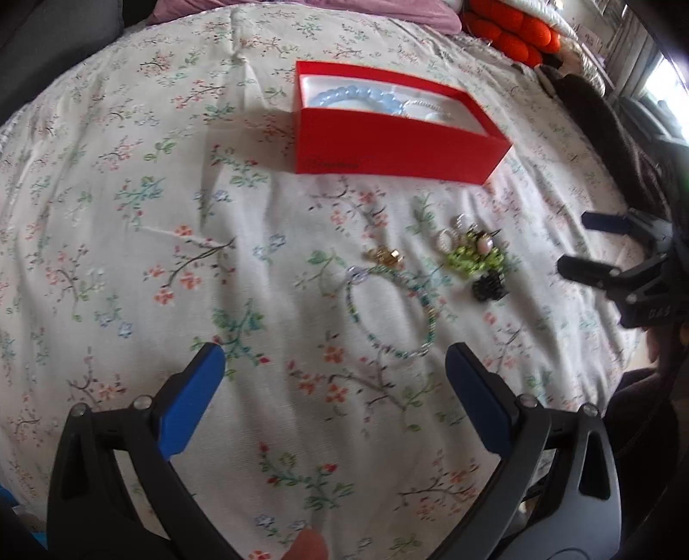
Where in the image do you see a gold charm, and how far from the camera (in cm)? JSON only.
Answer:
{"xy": [385, 256], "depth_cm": 16.9}

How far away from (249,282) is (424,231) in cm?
12.6

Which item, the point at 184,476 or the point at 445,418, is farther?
the point at 445,418

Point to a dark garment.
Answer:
(603,120)

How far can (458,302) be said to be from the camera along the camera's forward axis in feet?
0.54

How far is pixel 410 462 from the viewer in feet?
0.38

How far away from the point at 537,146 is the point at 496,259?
11.79 inches

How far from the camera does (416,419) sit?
12.5 cm

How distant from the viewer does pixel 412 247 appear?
0.583ft

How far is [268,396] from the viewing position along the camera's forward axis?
0.12 meters

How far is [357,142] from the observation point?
0.17m

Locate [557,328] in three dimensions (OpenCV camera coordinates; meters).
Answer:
(0.187, 0.048, 0.158)

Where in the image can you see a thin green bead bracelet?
(389, 316)

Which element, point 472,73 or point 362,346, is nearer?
point 362,346

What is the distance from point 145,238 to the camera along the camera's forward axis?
0.455ft

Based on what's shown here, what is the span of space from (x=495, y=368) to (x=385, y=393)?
0.266 ft

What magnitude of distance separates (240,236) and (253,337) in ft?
0.20

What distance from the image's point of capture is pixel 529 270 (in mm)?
183

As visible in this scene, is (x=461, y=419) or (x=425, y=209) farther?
(x=425, y=209)

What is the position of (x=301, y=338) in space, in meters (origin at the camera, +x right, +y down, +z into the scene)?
(-0.017, 0.036, 0.136)

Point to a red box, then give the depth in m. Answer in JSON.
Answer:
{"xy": [400, 146], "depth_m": 0.172}
